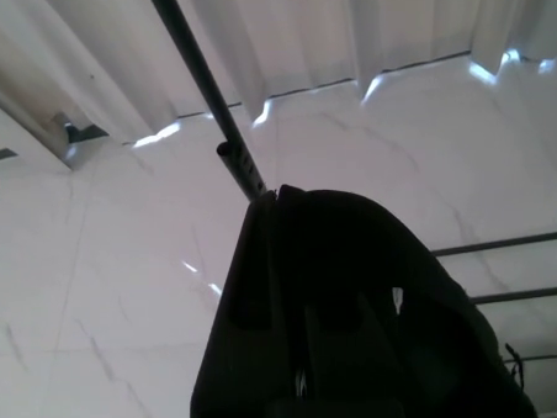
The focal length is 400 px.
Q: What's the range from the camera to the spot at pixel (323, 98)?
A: 148.0 cm
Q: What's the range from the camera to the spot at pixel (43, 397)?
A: 119.6 cm
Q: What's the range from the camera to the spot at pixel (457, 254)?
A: 112.9 cm
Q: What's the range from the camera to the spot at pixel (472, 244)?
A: 113.0 cm
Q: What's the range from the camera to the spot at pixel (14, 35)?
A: 113.4 cm
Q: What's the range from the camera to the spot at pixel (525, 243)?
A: 110.2 cm
